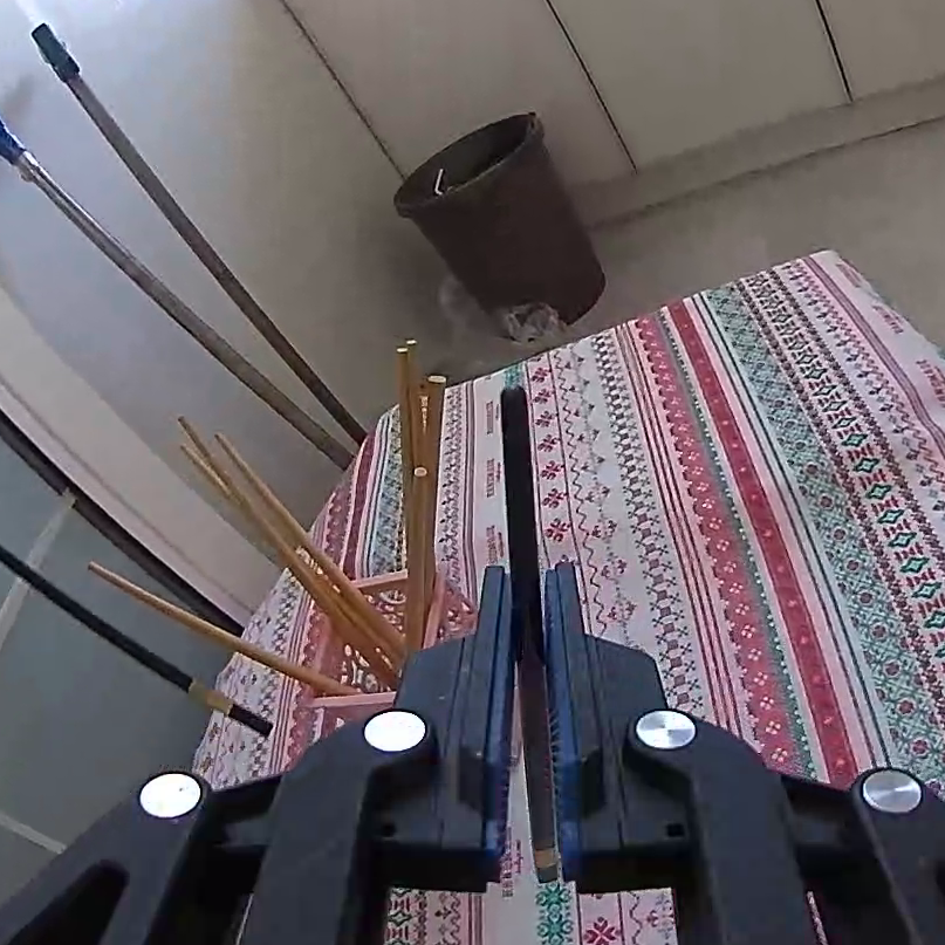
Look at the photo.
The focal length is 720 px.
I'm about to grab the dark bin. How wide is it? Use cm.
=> 21.2
